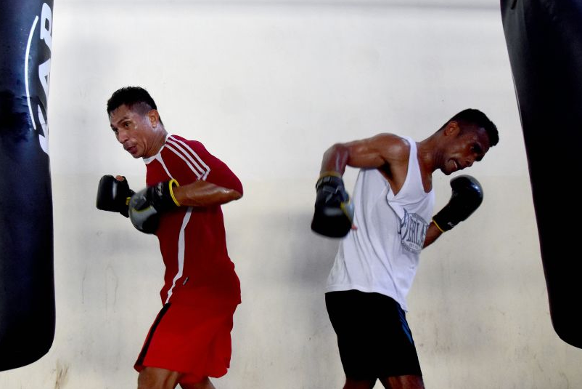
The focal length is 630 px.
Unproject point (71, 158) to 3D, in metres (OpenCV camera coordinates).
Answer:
(-0.96, -0.16, 2.72)

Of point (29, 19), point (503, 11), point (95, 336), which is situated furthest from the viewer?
point (95, 336)

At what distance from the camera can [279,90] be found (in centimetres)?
284

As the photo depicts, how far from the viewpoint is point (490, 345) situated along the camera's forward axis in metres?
2.84

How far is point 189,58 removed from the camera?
281cm

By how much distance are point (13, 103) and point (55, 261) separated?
1.33 metres

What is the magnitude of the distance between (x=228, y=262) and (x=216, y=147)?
86 cm

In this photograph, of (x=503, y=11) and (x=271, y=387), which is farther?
(x=271, y=387)

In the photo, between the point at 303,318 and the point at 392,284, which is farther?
the point at 303,318

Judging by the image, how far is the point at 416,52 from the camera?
9.73 feet

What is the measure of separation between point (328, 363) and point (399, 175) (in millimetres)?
1100

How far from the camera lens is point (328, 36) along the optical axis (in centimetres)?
291

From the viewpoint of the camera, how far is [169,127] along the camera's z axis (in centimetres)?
275

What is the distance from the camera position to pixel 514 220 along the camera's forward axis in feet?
9.67

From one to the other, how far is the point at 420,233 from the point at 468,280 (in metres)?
0.91

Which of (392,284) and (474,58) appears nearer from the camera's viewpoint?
(392,284)

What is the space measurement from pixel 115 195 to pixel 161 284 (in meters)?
0.78

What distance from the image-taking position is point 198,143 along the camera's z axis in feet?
6.72

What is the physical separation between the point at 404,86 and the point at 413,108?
0.37ft

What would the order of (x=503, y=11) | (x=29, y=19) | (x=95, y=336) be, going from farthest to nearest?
1. (x=95, y=336)
2. (x=503, y=11)
3. (x=29, y=19)

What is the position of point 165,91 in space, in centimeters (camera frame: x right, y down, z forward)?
(-56, -46, 278)

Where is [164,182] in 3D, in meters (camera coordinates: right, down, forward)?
(-0.37, -0.04, 1.85)

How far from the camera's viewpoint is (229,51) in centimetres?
283
